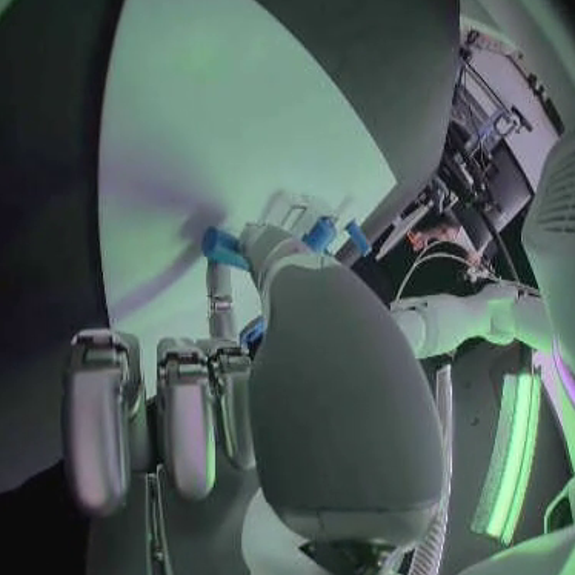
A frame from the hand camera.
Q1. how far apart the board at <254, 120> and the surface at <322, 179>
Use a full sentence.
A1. The Euclidean distance from the board at <254, 120> to the surface at <322, 179> measures 91 millimetres.

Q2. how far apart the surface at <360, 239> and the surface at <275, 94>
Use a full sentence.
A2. The Euclidean distance from the surface at <360, 239> to the surface at <275, 94> measures 222 millimetres.

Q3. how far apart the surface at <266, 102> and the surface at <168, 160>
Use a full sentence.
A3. The Euclidean distance from the surface at <266, 102> to the surface at <168, 160> measures 50 millimetres.

